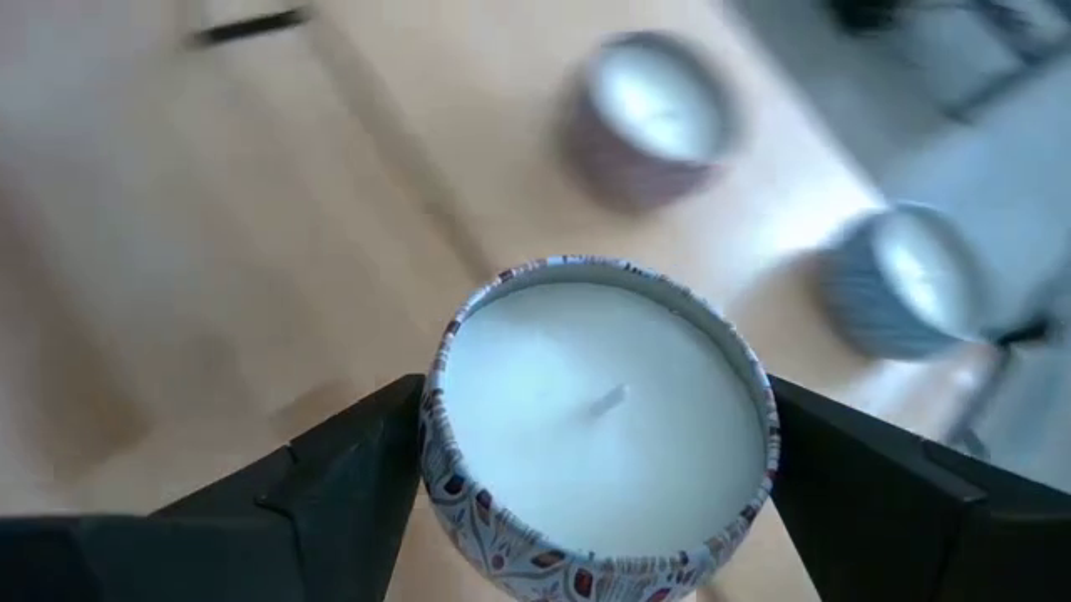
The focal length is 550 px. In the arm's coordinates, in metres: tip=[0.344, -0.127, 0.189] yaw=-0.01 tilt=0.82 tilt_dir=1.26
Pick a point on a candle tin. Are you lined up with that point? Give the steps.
Candle tin: at (601, 420)
Spot straight below the gripper: (599, 394)
Offset right in the picture ~ -0.006 m
Offset up in the picture ~ -0.008 m
Picture right, in the arm's axes = (cos(yaw), sin(yaw)) = (cos(-0.01), sin(-0.01)) = (1.000, -0.010)
Picture up, in the arm's axes = (-sin(yaw), cos(yaw)) = (0.010, 1.000)
Move = offset right * picture right + offset up * picture up = -0.006 * (1.000, -0.010) + (-0.008) * (0.010, 1.000) = (-0.006, -0.008) m
New position = tip + move = (0.344, -0.127) + (-0.006, -0.008) = (0.338, -0.135) m
Distance to move = sqrt((-0.006)**2 + (-0.008)**2) = 0.010 m
Lined up (within 0.02 m)? 0.010 < 0.02, so yes
